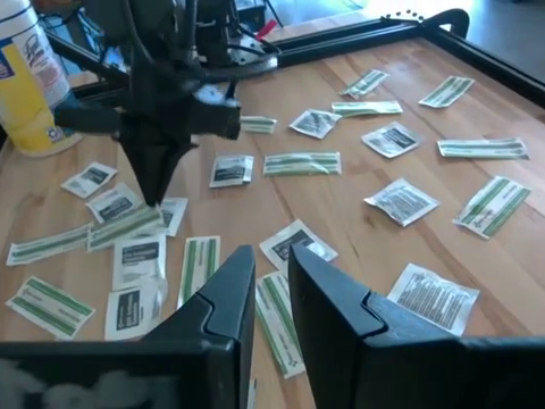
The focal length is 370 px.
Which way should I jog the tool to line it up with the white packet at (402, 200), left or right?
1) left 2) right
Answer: 2) right
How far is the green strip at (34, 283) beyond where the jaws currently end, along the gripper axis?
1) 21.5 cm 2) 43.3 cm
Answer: 1) 21.5 cm
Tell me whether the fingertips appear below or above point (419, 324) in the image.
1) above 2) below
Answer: 1) above
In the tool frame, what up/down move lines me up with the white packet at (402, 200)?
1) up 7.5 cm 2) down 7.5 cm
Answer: 2) down 7.5 cm
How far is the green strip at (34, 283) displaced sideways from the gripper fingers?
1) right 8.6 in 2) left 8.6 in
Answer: 2) left 8.6 in
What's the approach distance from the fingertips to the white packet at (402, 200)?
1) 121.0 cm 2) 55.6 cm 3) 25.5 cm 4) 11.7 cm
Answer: 3) 25.5 cm
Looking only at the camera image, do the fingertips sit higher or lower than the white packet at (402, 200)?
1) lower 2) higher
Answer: 1) lower
